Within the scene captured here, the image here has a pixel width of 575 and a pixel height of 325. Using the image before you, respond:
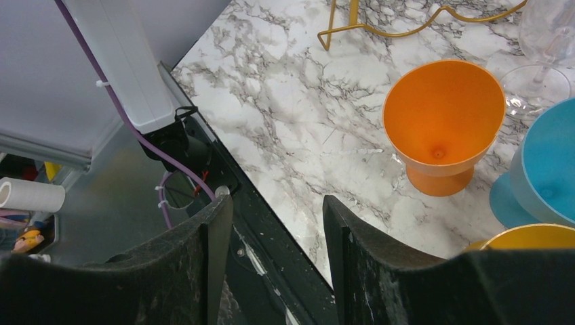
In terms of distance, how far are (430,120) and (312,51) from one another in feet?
0.890

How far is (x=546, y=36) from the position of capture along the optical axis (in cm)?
22.0

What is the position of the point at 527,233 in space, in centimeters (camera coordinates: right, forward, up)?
(14.9, 18.2, -4.3)

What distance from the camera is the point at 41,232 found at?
26.66 inches

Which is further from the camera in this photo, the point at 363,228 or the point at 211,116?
the point at 211,116

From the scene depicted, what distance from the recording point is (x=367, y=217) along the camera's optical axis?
380 mm

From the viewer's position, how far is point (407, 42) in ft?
1.369

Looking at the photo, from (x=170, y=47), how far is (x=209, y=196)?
38.5 centimetres

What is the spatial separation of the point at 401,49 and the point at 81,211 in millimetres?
726

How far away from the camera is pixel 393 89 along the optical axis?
0.234 meters

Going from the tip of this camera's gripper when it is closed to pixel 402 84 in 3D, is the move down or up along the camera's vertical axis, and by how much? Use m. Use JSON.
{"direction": "up", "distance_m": 0.084}

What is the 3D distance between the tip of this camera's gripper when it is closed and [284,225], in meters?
0.292

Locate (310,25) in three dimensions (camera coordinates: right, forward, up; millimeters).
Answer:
(36, 504, 239)

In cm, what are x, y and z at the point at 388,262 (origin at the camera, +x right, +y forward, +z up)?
(2.2, 6.4, -2.1)

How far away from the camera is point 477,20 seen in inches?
14.90

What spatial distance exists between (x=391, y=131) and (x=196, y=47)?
20.91 inches

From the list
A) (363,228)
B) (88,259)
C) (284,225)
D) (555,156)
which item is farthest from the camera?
(88,259)

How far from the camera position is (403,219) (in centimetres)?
36.1

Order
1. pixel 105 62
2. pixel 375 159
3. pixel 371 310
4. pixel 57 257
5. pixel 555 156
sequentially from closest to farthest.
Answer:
pixel 371 310
pixel 555 156
pixel 105 62
pixel 375 159
pixel 57 257

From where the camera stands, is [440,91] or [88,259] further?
[88,259]

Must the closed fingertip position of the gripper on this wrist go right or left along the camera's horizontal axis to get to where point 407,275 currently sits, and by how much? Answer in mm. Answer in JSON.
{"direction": "right", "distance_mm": 23}

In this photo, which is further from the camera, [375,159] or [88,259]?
[88,259]

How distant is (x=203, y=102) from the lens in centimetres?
57.4

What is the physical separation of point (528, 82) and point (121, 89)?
1.544 ft

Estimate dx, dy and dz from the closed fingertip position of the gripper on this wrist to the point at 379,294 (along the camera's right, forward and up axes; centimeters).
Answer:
(2.3, -9.2, -0.7)

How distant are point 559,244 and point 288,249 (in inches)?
11.77

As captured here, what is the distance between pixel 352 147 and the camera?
41.4 centimetres
